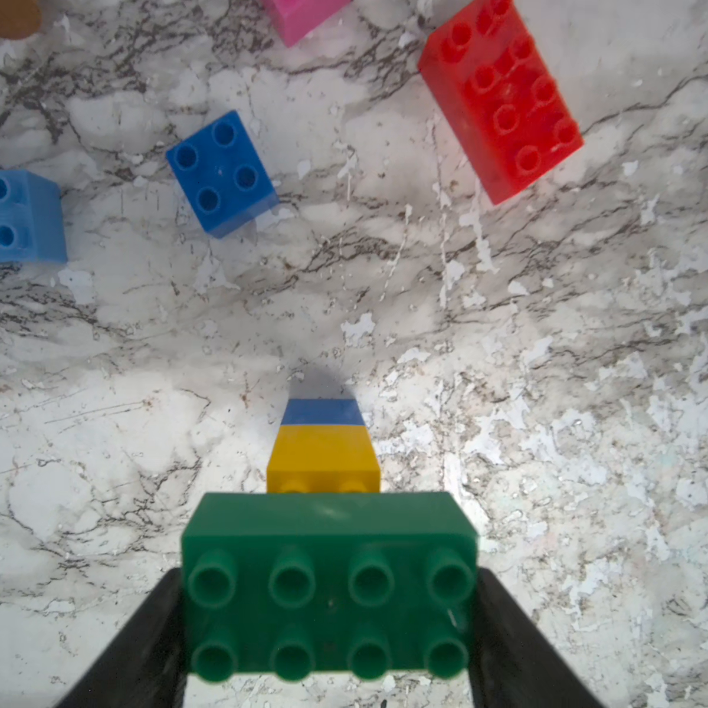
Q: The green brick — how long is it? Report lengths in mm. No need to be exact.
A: 57 mm
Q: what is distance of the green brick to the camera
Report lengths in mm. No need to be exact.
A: 83 mm
